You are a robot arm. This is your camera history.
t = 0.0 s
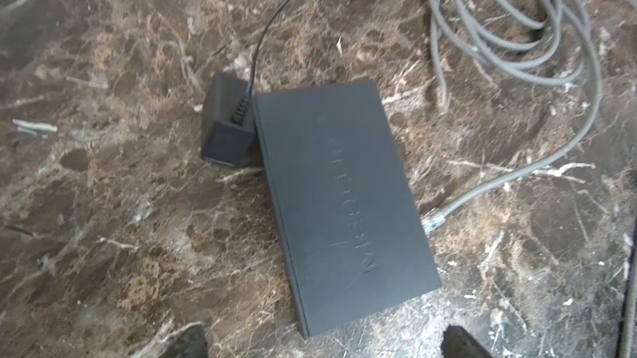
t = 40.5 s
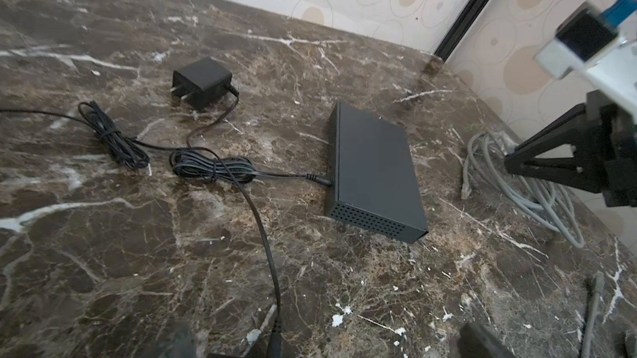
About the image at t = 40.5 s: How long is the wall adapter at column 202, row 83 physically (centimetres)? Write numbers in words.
Six centimetres.
